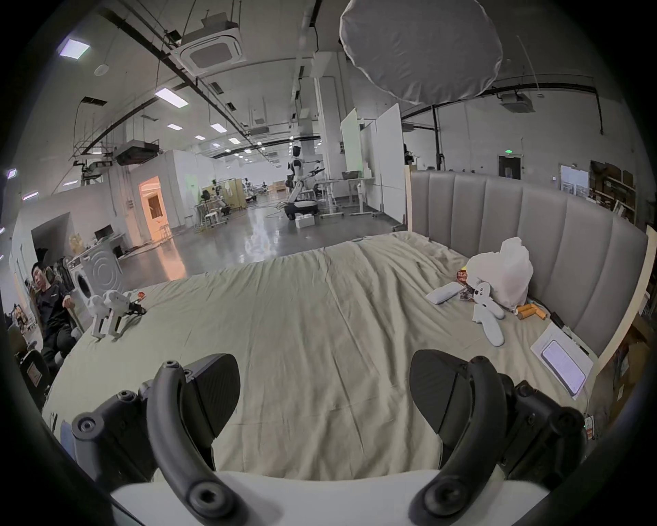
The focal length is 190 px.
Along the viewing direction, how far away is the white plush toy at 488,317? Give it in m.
0.37
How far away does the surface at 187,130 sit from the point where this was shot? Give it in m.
4.50
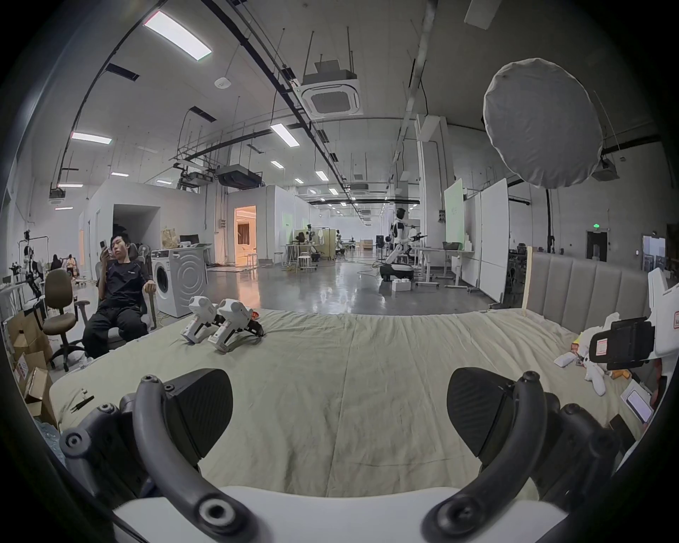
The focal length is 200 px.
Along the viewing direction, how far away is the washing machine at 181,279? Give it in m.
1.92
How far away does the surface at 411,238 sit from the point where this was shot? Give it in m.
3.83
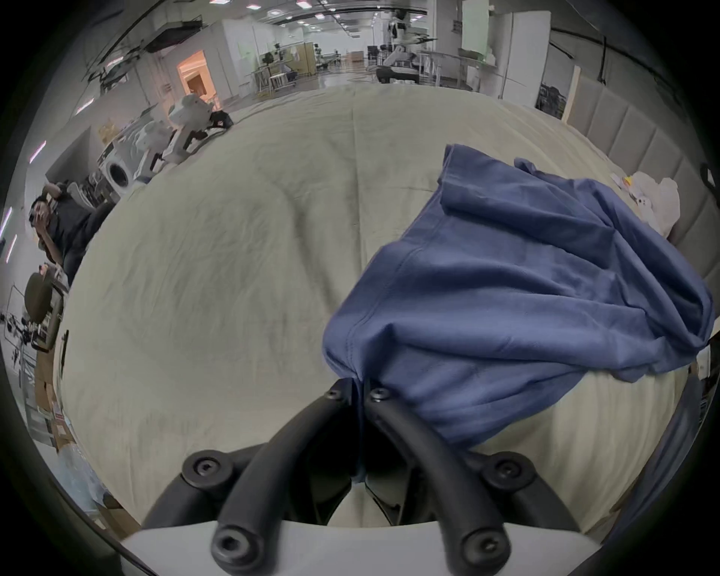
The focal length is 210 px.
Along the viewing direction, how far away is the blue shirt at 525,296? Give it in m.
0.11
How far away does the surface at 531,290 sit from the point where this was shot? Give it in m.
0.12
